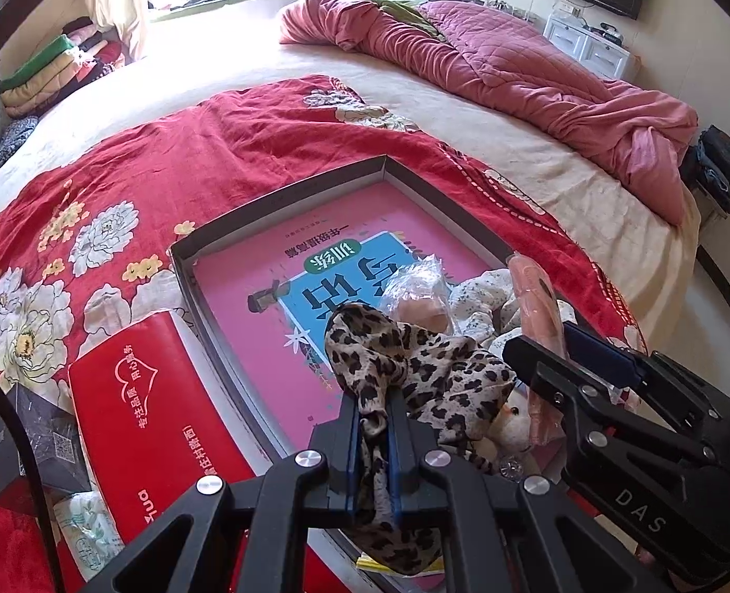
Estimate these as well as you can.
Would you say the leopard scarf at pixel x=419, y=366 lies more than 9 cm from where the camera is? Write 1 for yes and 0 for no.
1
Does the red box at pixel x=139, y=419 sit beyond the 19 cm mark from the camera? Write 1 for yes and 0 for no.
0
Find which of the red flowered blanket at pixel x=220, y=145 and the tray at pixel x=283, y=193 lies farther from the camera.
the red flowered blanket
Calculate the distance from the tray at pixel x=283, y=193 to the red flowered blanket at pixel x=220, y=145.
18.3 cm
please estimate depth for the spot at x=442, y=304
17.4 cm
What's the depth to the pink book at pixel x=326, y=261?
25.3 cm
